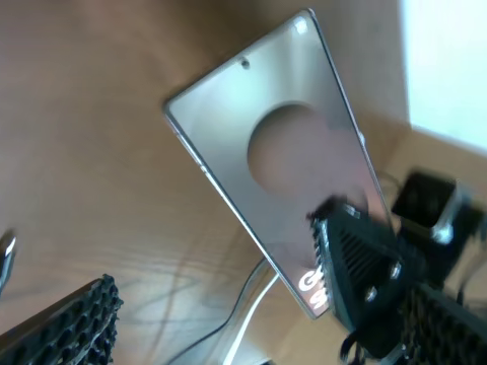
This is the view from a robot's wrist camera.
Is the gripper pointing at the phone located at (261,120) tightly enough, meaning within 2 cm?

No

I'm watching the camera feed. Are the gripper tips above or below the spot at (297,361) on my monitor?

Above

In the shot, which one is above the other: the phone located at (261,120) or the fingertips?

The phone located at (261,120)

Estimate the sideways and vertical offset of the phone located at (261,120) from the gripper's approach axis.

0.3 cm to the left and 3.4 cm up

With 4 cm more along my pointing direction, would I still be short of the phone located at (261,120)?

Yes

